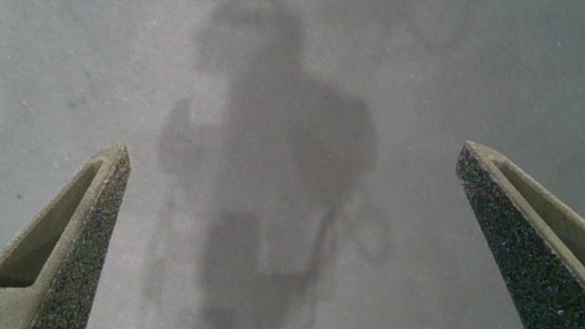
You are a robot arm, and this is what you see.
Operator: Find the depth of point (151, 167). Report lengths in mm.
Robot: 260
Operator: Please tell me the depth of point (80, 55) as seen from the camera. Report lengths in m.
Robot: 0.24
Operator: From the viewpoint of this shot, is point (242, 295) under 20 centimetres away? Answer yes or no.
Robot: No.
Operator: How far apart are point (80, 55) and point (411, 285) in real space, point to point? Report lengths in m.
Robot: 0.26
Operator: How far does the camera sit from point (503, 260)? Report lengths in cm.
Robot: 11
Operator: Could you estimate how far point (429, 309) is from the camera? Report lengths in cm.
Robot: 31
